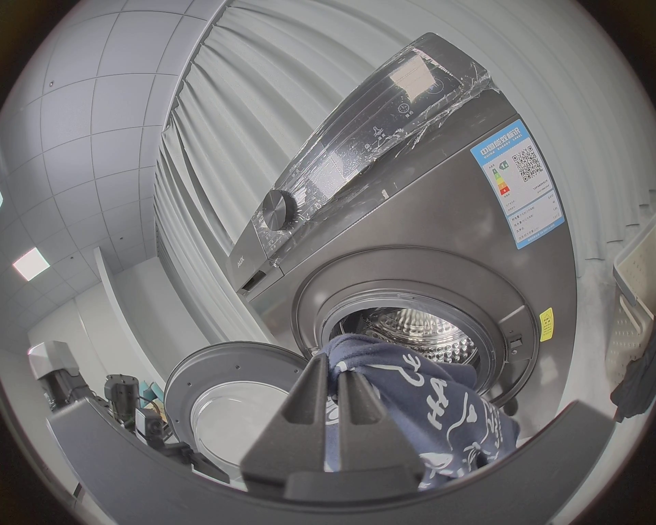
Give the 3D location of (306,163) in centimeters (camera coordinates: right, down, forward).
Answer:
(-2.9, -12.8, 21.1)

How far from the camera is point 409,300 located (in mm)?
220

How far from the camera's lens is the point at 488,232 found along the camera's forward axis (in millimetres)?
142

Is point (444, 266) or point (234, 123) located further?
point (234, 123)

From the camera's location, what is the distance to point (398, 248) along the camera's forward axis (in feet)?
0.666

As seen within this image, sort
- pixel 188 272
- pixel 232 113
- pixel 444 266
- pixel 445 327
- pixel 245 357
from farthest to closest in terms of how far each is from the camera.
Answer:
pixel 188 272 → pixel 232 113 → pixel 445 327 → pixel 245 357 → pixel 444 266

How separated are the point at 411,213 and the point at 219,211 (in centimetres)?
142.3

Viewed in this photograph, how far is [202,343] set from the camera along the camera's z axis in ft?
9.618

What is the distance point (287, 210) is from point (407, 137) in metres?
0.169

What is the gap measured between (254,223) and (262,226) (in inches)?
1.06

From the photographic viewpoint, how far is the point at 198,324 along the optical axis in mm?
2951

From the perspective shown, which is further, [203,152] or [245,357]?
[203,152]

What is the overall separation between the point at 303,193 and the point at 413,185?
136 millimetres

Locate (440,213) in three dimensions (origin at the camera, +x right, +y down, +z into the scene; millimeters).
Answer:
(114, -50, 160)

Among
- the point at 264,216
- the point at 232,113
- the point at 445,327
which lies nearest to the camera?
the point at 264,216

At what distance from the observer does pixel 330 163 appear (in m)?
0.192

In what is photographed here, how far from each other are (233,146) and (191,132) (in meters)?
0.710

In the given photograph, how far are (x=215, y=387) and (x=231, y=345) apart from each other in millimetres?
109

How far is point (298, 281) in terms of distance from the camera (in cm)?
30.6

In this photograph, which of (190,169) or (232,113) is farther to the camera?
(190,169)

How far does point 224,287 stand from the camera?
1349mm

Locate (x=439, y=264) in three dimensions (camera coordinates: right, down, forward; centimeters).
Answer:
(12.8, 0.2, 18.7)

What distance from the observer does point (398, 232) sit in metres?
0.191
